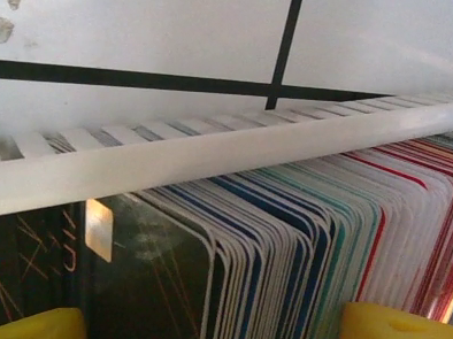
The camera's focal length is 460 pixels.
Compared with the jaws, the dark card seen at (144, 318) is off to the left.
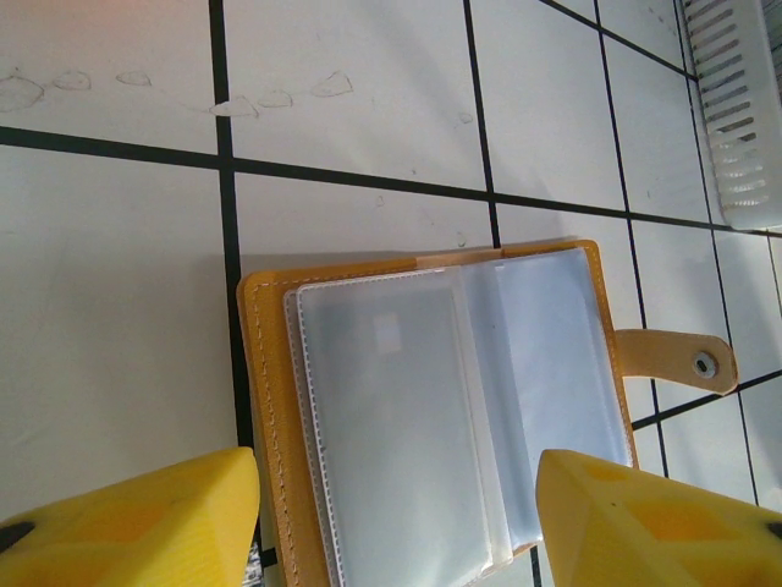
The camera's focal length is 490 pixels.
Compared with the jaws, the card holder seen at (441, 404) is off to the right.
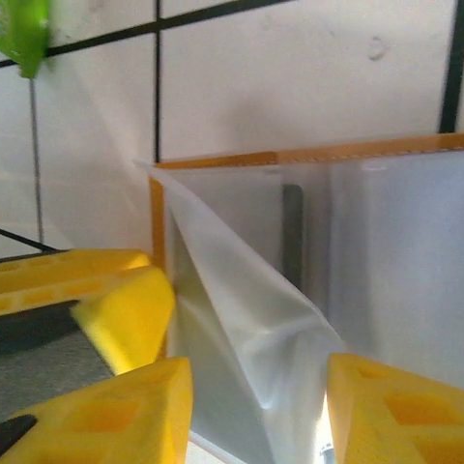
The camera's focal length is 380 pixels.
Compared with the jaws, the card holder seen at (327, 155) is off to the right.
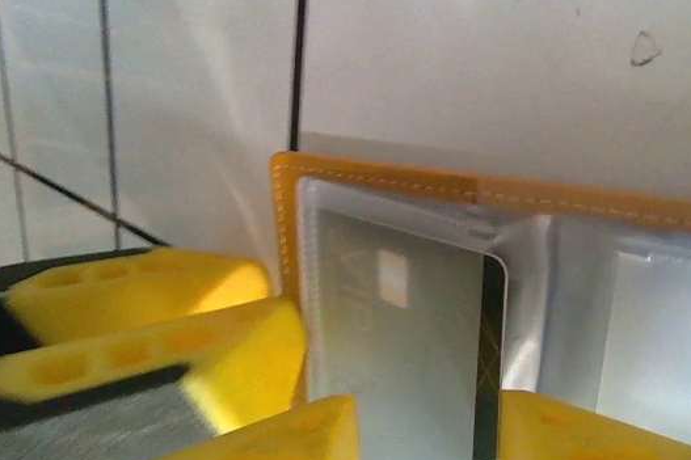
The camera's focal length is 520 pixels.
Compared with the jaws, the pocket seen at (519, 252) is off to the right.
